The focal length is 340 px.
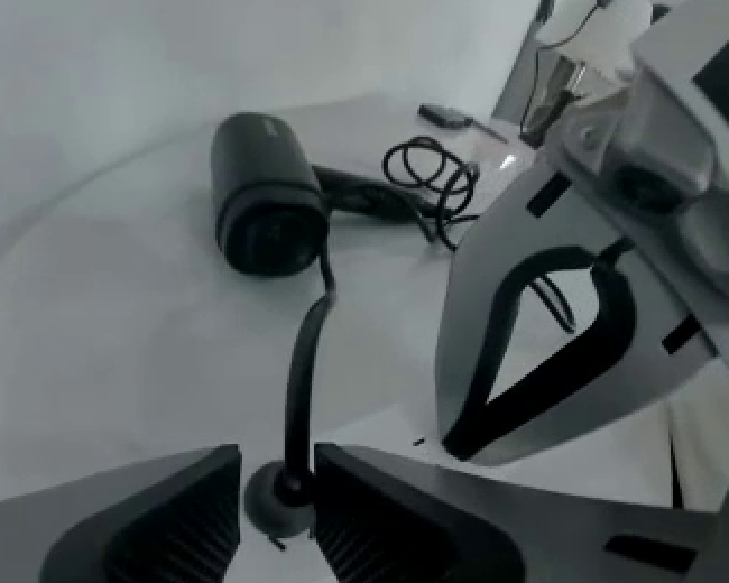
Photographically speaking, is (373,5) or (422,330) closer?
(422,330)

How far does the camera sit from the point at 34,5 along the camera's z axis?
0.126 meters

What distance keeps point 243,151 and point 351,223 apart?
0.389 feet

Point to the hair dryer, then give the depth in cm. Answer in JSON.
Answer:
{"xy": [268, 193], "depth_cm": 18.2}

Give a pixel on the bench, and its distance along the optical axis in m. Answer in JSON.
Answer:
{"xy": [70, 353], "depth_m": 0.144}

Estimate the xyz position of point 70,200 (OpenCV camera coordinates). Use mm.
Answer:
(-240, -77, 207)

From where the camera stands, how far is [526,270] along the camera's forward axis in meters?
0.118

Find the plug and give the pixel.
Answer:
[279, 503]

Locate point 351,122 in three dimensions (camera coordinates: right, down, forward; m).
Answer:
(-0.011, -0.240, 0.453)

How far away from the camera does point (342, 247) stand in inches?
10.64

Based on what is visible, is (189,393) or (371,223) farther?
(371,223)

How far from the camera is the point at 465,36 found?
62.5 cm

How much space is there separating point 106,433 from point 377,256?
8.86 inches

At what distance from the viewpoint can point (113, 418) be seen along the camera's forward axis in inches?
5.31

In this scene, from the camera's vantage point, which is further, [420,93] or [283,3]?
[420,93]

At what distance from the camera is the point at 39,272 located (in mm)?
160

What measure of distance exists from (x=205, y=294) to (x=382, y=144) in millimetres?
330

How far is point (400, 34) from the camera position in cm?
50.5

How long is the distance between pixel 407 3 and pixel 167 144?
18.32 inches

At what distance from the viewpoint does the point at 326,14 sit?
37.2cm
